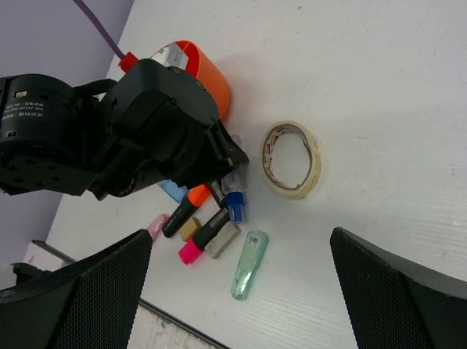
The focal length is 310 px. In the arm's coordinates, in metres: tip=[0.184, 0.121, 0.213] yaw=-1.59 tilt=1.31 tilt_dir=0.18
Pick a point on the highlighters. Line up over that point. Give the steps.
Highlighters: at (209, 232)
Going straight down, the gripper lands at: (366, 267)
Error right in the picture ≈ -0.196 m
Error up in the picture ≈ 0.059 m
Picture right, in the arm's axes = (cos(yaw), sin(yaw)) = (cos(-1.59), sin(-1.59)) = (-0.019, -1.000)
Picture up, in the arm's axes = (-sin(yaw), cos(yaw)) = (1.000, -0.019)
Move = error right * picture right + error up * picture up = -0.196 * (-0.019, -1.000) + 0.059 * (1.000, -0.019) = (0.063, 0.195) m
New position = tip + move = (0.184, 0.121) + (0.063, 0.195) = (0.247, 0.316) m
Distance to move = sqrt(0.063^2 + 0.195^2) = 0.205 m
Lined up before the move (within 0.02 m)? 0.205 >= 0.02, so no
